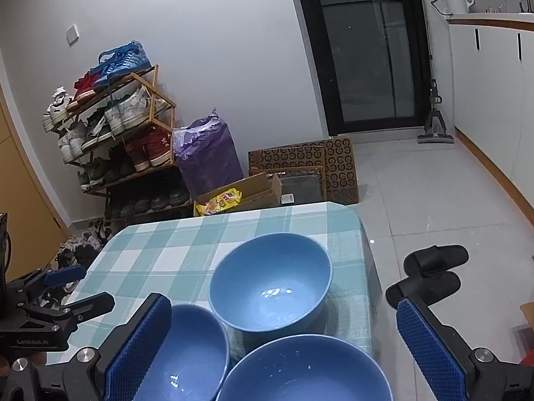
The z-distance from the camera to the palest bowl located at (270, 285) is 43.2 centimeters.
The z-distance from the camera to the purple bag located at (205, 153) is 102.4 centimeters.
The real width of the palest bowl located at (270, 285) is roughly 15.9 centimeters.
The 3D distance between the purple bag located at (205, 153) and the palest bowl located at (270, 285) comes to 75.0 centimeters.
